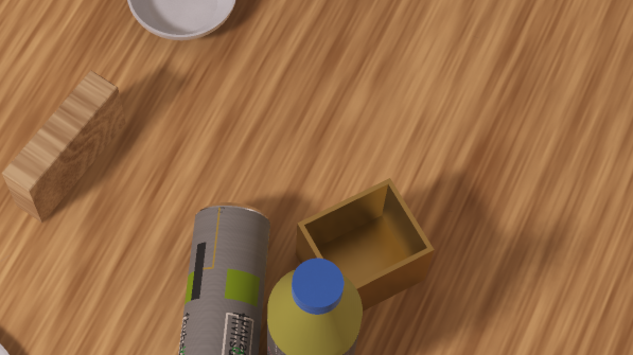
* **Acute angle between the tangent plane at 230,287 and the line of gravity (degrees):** 79
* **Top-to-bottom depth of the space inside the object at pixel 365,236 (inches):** 2
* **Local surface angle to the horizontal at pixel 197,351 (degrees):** 28
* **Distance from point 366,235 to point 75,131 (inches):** 9
